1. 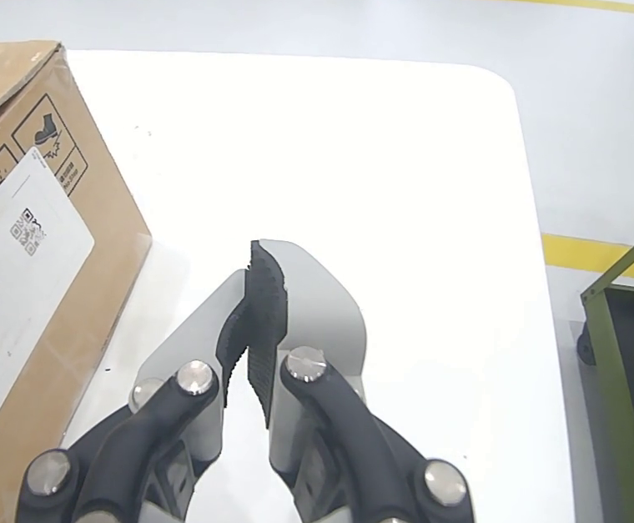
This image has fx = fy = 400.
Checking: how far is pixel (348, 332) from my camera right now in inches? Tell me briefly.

The distance from the camera to pixel (348, 332) is 3.8in.

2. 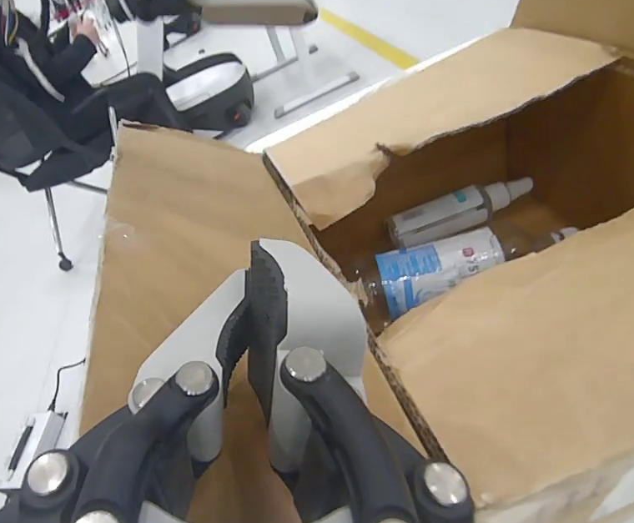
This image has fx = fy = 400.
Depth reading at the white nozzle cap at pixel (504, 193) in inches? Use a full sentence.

Looking through the camera, the white nozzle cap at pixel (504, 193) is about 15.0in away.

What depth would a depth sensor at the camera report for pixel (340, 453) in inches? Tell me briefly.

The camera depth at pixel (340, 453) is 2.8in.

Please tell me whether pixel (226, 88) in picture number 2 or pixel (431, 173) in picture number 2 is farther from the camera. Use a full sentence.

Of pixel (226, 88) in picture number 2 and pixel (431, 173) in picture number 2, the more remote from the camera is pixel (226, 88) in picture number 2.

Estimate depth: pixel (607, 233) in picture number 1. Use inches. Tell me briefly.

Pixel (607, 233) in picture number 1 is at a depth of 44.6in.

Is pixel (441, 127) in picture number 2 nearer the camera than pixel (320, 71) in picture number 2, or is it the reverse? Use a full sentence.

Between pixel (441, 127) in picture number 2 and pixel (320, 71) in picture number 2, the one closer to the camera is pixel (441, 127) in picture number 2.

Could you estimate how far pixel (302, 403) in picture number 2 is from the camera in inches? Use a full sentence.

The estimated depth of pixel (302, 403) in picture number 2 from the camera is 3.2in.

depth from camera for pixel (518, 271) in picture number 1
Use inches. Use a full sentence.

From where the picture was taken, pixel (518, 271) in picture number 1 is about 12.2in away.

